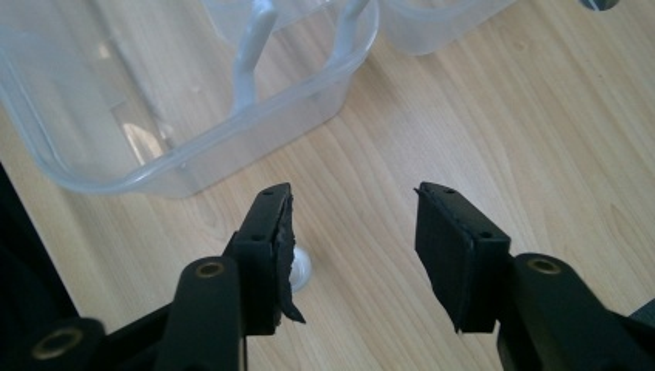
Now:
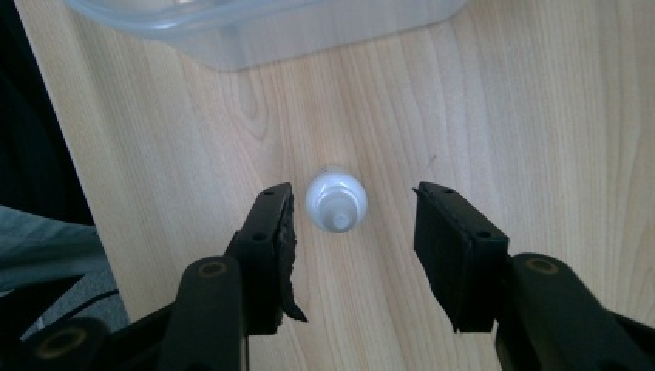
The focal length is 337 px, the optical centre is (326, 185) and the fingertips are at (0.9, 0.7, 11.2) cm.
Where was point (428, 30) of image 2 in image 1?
[325, 126]
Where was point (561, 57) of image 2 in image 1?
[427, 117]
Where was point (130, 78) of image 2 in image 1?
[113, 224]
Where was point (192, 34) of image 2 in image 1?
[155, 179]
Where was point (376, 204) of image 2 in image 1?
[329, 264]
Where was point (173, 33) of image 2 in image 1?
[141, 183]
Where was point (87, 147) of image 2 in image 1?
[85, 289]
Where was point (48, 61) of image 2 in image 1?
[47, 230]
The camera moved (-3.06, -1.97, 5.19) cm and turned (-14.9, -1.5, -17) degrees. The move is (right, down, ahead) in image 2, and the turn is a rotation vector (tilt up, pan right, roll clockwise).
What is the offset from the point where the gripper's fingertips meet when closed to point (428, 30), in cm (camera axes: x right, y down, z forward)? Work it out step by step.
Match in image 1: (325, 126)
Lens distortion: small
Corrected for the turn = (325, 126) rotated by (14.9, 1.5, 17) degrees = (367, 34)
Parallax in x = 367 − 428 = -61 px
Pixels from centre = 367 − 326 = 41 px
Depth = (focal length × move right − pixels from centre × move ahead) / parallax = (337 × (-3.06) − 41 × 5.19) / (-61) = (-1031.22 − 212.79) / (-61) = -1244.01 / (-61) = 20.4 cm
Right of the camera = (x − centre x) × depth / focal length = (428 − 326) × 20.4 / 337 = 6.2 cm
Down from the camera = (y − centre y) × depth / focal length = (30 − 185) × 20.4 / 337 = -9.4 cm
From the fingertips = (right, down, depth) − fingertips = (6.2, -9.4, 20.4) − (0.9, 0.7, 11.2) = (5.3, -10.1, 9.2) cm
If I closed now, would that point be between the fingertips? no
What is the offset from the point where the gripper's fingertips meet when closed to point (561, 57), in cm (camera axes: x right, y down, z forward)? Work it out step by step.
Match in image 1: (427, 117)
Lens distortion: small
Corrected for the turn = (427, 117) rotated by (14.9, 1.5, 17) degrees = (476, 57)
Parallax in x = 476 − 561 = -85 px
Pixels from centre = 476 − 326 = 150 px
Depth = (focal length × move right − pixels from centre × move ahead) / parallax = (337 × (-3.06) − 150 × 5.19) / (-85) = (-1031.22 − 778.5) / (-85) = -1809.72 / (-85) = 21.3 cm
Right of the camera = (x − centre x) × depth / focal length = (561 − 326) × 21.3 / 337 = 14.9 cm
Down from the camera = (y − centre y) × depth / focal length = (57 − 185) × 21.3 / 337 = -8.1 cm
From the fingertips = (right, down, depth) − fingertips = (14.9, -8.1, 21.3) − (0.9, 0.7, 11.2) = (14.0, -8.8, 10.1) cm
If I closed now, would that point be between the fingertips? no
